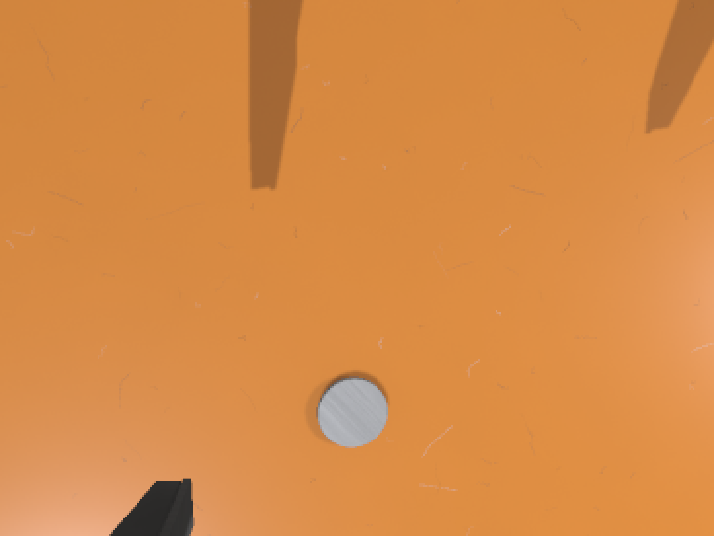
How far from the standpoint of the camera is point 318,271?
0.666ft

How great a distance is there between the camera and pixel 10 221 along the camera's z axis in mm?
186

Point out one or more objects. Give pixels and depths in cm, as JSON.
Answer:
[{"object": "coin", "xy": [352, 412], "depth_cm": 20.7}]

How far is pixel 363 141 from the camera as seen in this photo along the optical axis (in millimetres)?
202

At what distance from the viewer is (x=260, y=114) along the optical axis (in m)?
0.20

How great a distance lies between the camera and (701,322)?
227 mm

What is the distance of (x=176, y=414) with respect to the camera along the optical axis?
0.20 metres

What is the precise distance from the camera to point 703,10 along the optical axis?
0.22 metres

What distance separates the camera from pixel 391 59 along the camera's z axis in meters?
0.20
